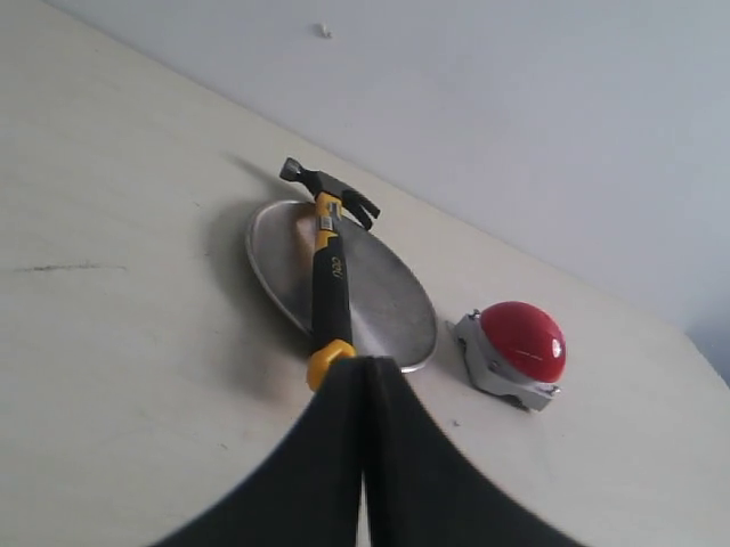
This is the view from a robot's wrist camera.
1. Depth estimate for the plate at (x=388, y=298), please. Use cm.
53.2
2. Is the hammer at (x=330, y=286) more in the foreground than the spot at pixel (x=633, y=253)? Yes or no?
Yes
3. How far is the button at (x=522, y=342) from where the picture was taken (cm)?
51.0
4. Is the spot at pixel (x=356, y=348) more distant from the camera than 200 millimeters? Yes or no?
Yes
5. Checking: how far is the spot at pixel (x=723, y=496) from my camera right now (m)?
0.640
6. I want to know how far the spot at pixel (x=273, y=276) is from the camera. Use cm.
45.2
